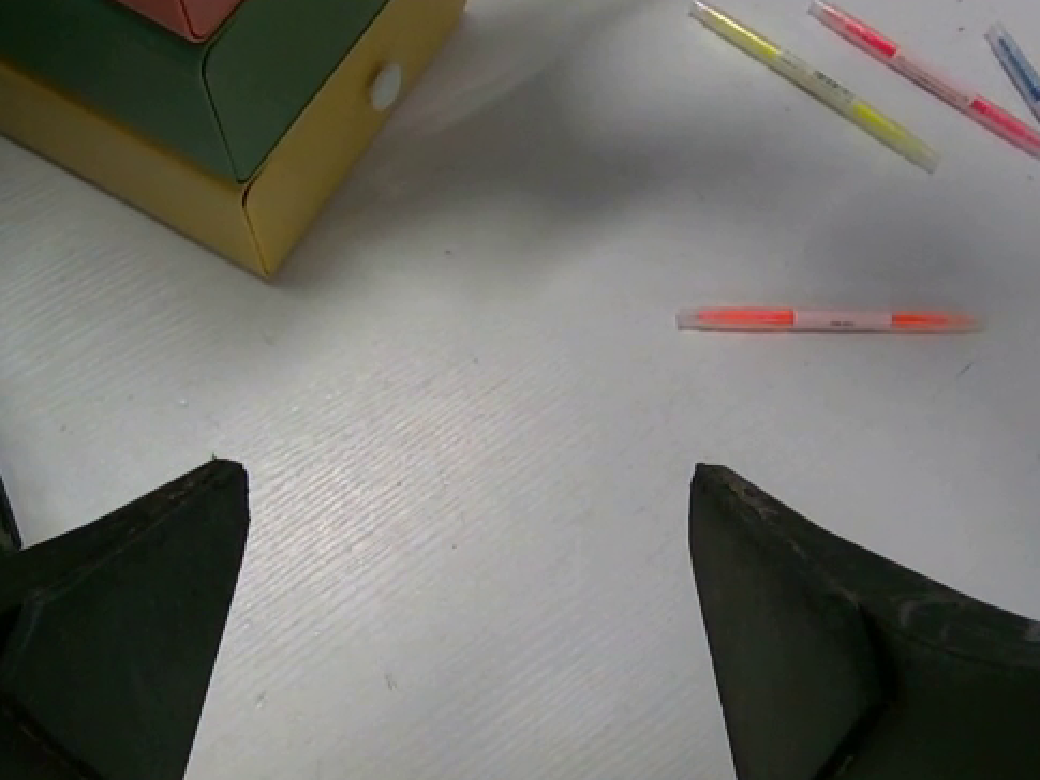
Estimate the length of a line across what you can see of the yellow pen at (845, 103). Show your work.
Actual size ≈ 15.2 cm
Endpoints: (696, 5), (938, 164)
Size in the image = √((938 − 696)² + (164 − 5)²) = 290 px
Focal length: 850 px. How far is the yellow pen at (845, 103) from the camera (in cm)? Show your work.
Depth = focal length × actual size / size in the image = 850 × 15.2 / 290 = 44.6 cm
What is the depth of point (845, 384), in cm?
39.0
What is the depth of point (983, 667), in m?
0.060
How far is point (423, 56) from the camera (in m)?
0.408
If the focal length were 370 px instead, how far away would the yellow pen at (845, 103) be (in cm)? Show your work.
Depth = focal length × actual size / size in the image = 370 × 15.2 / 290 = 19.4 cm
